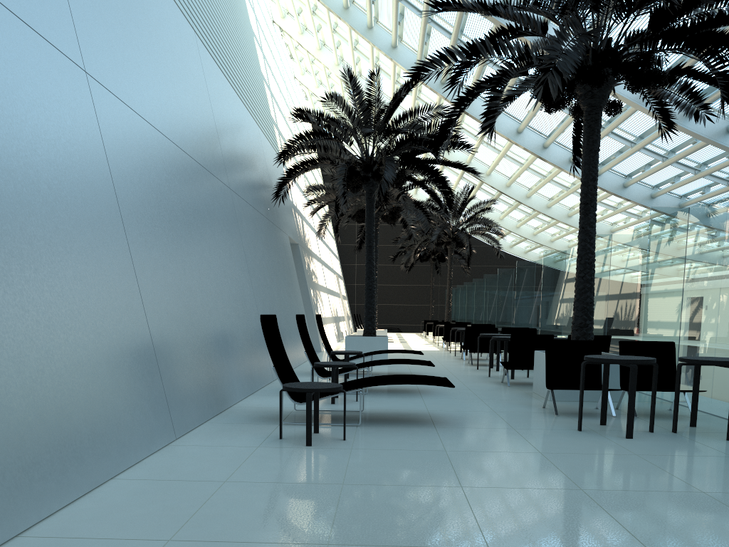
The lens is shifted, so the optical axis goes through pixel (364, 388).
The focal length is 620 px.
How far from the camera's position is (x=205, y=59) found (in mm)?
10445

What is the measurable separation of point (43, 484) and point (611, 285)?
10.1 m

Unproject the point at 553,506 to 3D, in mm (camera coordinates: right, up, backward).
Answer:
(1181, -731, -3880)

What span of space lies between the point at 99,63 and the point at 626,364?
572 centimetres

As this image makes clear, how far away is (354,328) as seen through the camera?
129ft

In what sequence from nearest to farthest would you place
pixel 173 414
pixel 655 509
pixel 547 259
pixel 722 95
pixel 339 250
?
1. pixel 655 509
2. pixel 173 414
3. pixel 722 95
4. pixel 547 259
5. pixel 339 250

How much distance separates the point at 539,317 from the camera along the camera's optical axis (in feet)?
53.4

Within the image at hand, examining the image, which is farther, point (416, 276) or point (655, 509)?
point (416, 276)

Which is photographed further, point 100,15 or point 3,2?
point 100,15

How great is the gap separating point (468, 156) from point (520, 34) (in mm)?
16784

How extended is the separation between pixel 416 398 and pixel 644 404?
3082 millimetres

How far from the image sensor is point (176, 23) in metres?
8.92

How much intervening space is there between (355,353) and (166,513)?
7238mm

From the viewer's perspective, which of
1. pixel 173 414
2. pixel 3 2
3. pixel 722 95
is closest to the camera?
pixel 3 2

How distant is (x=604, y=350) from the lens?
1026 centimetres

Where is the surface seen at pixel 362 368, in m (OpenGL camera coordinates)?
(-0.03, 0.30, -9.05)

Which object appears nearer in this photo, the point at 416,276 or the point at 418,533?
the point at 418,533

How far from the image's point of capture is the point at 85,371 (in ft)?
14.1

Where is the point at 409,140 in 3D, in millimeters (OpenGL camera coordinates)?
(974, 5347, -13367)

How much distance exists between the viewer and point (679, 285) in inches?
332

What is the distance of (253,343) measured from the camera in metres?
9.73

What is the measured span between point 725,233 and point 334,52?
827 inches

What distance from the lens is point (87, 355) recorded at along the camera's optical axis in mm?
4360
